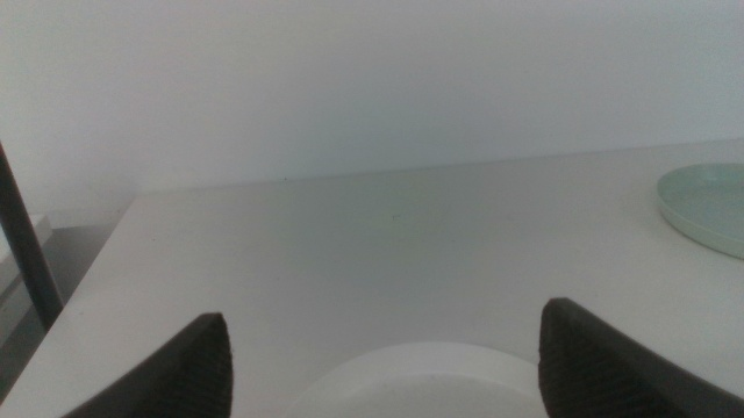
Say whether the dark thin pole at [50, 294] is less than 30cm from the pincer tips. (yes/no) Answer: no
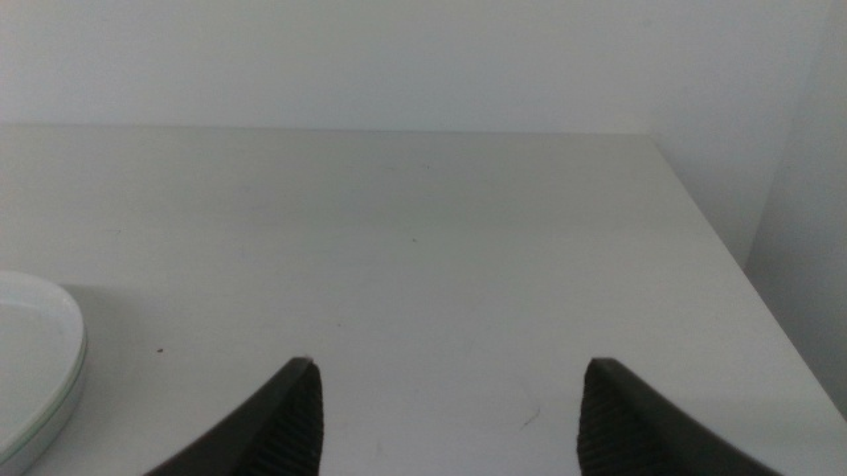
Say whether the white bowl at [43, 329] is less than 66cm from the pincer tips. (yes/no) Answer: yes
